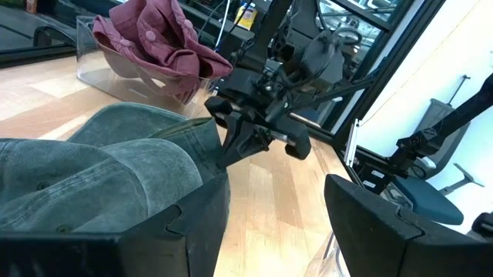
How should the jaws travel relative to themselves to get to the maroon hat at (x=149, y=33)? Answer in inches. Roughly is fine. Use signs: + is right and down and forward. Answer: -7, -3, 15
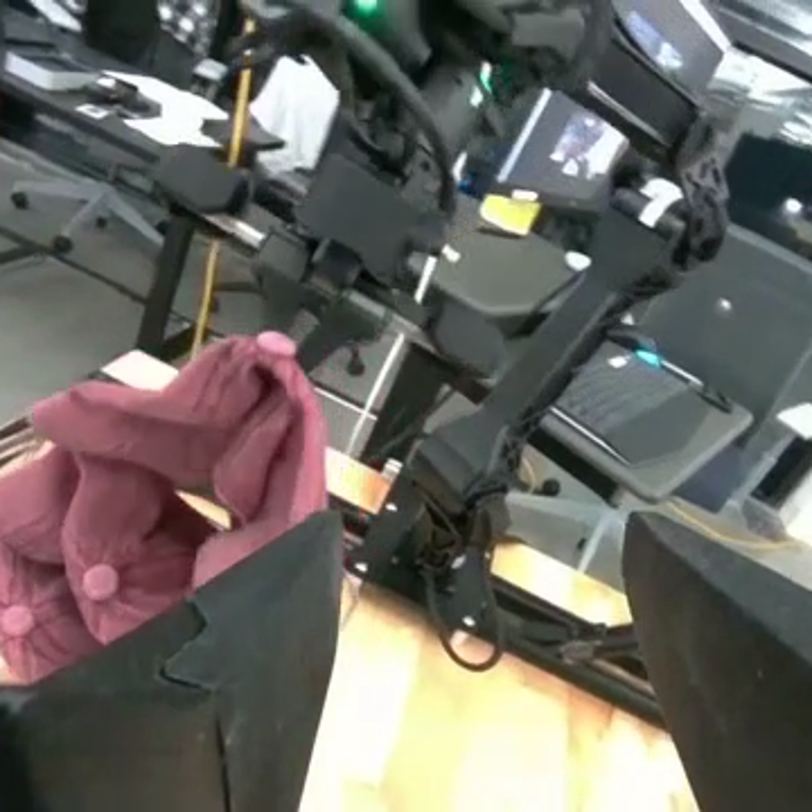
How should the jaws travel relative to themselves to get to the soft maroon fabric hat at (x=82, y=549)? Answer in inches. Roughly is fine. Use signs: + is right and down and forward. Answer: -7, 6, 10
